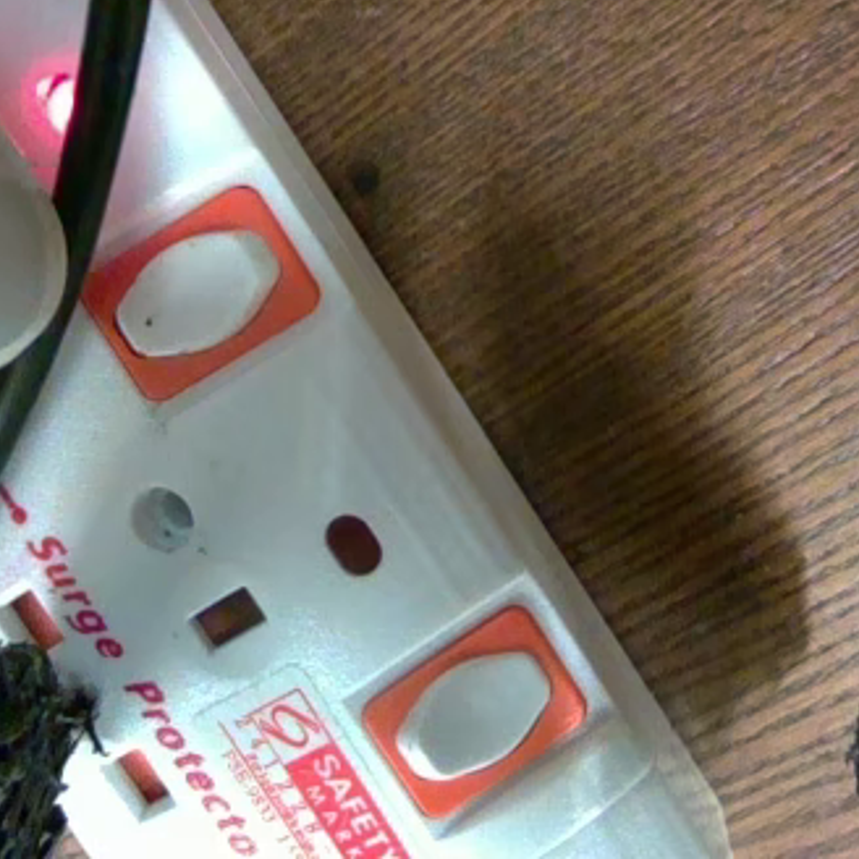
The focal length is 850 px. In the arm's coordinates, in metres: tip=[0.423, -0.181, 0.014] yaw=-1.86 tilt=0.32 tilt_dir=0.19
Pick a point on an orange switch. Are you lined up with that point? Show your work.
Orange switch: at (470, 700)
Where the gripper would land: (472, 696)
Offset right in the image ≈ 0.001 m
Offset up in the image ≈ 0.001 m
Image right, in the arm's axes = (cos(yaw), sin(yaw)) = (cos(-1.86), sin(-1.86)) = (-0.285, -0.958)
Image up, in the arm's axes = (-sin(yaw), cos(yaw)) = (0.958, -0.285)
Move = offset right × image right + offset up × image up = 0.001 × (-0.285, -0.958) + 0.001 × (0.958, -0.285) = (0.001, -0.001) m
New position = tip + move = (0.423, -0.181) + (0.001, -0.001) = (0.424, -0.182) m
Distance to move = √(0.001² + (-0.001)²) = 0.001 m
Lined up (within 0.02 m)? 0.001 < 0.02, so yes
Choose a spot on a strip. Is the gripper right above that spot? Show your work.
Strip: at (299, 519)
Where the gripper would land: (472, 696)
Offset right in the image ≈ -0.018 m
Offset up in the image ≈ 0.021 m
Image right, in the arm's axes = (cos(yaw), sin(yaw)) = (cos(-1.86), sin(-1.86)) = (-0.285, -0.958)
Image up, in the arm's axes = (-sin(yaw), cos(yaw)) = (0.958, -0.285)
Move = offset right × image right + offset up × image up = -0.018 × (-0.285, -0.958) + 0.021 × (0.958, -0.285) = (0.025, 0.011) m
New position = tip + move = (0.423, -0.181) + (0.025, 0.011) = (0.448, -0.170) m
Distance to move = √(0.025² + 0.011²) = 0.027 m
Lined up (within 0.02 m)? 0.027 ≥ 0.02, so no
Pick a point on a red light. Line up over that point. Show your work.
Red light: at (51, 98)
Where the gripper would land: (472, 696)
Offset right in the image ≈ -0.044 m
Offset up in the image ≈ 0.065 m
Image right, in the arm's axes = (cos(yaw), sin(yaw)) = (cos(-1.86), sin(-1.86)) = (-0.285, -0.958)
Image up, in the arm's axes = (-sin(yaw), cos(yaw)) = (0.958, -0.285)
Move = offset right × image right + offset up × image up = -0.044 × (-0.285, -0.958) + 0.065 × (0.958, -0.285) = (0.075, 0.024) m
New position = tip + move = (0.423, -0.181) + (0.075, 0.024) = (0.498, -0.157) m
Distance to move = √(0.075² + 0.024²) = 0.079 m
Lined up before the move (within 0.02 m)? 0.079 ≥ 0.02, so no
